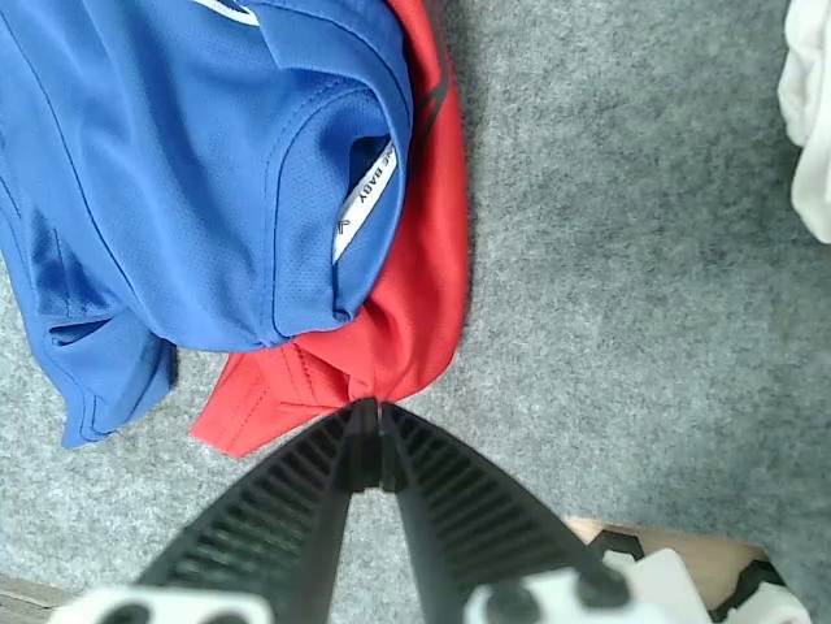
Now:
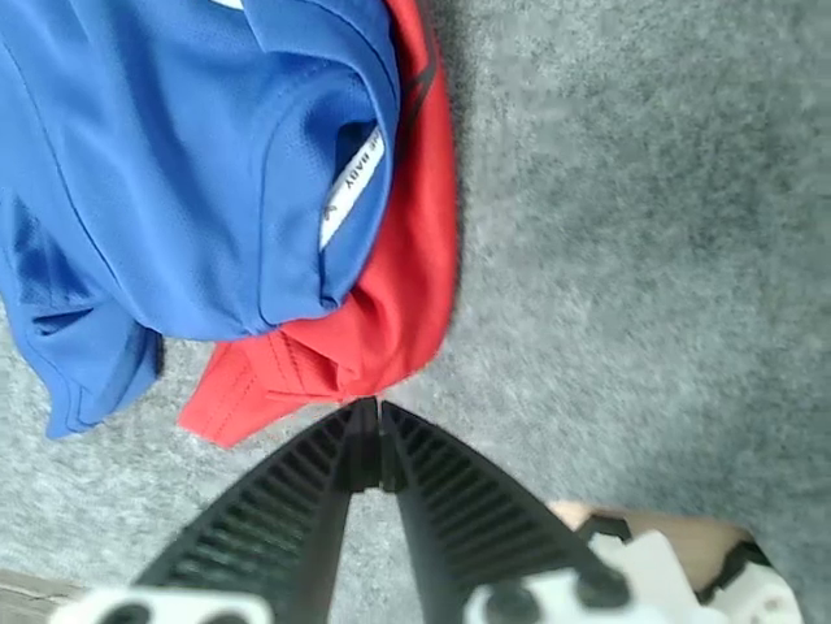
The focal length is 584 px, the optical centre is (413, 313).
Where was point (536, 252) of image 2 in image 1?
[547, 267]
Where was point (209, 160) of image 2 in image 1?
[225, 175]
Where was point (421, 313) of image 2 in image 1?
[432, 327]
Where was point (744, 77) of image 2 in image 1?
[755, 93]
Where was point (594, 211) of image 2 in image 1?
[604, 226]
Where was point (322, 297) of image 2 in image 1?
[335, 309]
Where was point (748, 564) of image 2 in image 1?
[762, 584]
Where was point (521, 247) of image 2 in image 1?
[531, 261]
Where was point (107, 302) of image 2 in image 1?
[123, 312]
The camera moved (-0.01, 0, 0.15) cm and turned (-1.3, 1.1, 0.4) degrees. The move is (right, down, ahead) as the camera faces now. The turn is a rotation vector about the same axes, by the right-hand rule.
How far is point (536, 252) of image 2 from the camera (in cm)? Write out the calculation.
Match in image 1: (547, 267)
Lens distortion: small
Without the rotation = (547, 267) rotated by (1.3, -1.1, -0.4) degrees = (535, 253)
Parallax in x = 535 − 536 = -1 px, too small to triangulate
Depth ≈ 21.5 cm
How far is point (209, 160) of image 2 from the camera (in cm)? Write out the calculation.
Match in image 1: (225, 175)
Lens distortion: small
Without the rotation = (225, 175) rotated by (1.3, -1.1, -0.4) degrees = (210, 161)
Parallax in x = 210 − 209 = 1 px, too small to triangulate
Depth ≈ 17.8 cm
